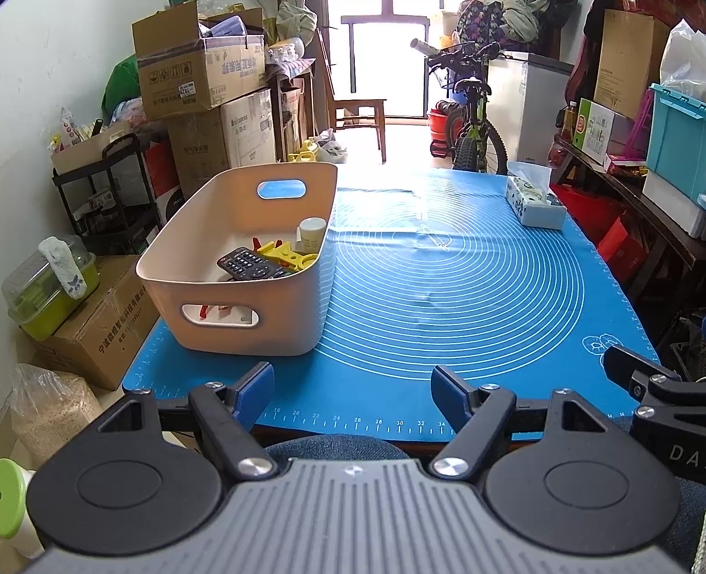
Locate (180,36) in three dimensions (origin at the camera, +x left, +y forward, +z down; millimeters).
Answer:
(493, 664, -721)

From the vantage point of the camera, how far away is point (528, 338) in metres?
0.355

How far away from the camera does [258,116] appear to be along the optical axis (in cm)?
112.5

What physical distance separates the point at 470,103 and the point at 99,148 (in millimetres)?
1214

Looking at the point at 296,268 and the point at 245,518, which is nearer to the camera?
the point at 245,518

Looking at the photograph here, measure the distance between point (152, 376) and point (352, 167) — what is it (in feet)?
2.118

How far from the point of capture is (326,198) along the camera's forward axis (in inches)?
20.04

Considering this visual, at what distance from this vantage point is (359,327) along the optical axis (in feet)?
1.256

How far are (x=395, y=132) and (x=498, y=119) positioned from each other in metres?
1.243

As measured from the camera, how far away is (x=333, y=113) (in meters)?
1.949

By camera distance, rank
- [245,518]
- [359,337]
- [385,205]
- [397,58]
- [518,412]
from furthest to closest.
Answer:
1. [397,58]
2. [385,205]
3. [359,337]
4. [518,412]
5. [245,518]

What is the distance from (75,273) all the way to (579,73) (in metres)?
1.946

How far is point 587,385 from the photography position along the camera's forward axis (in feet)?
0.969

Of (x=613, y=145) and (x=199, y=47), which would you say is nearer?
(x=199, y=47)

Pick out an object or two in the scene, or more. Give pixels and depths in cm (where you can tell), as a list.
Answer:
- tissue box (535, 202): 52.8 cm
- bin (246, 310)
- remote (251, 265): 40.8 cm
- small jar (312, 233): 43.2 cm

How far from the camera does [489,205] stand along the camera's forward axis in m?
0.620

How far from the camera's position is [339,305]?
41.1cm

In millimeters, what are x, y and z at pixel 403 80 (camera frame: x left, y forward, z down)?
(-488, 2771, -1988)
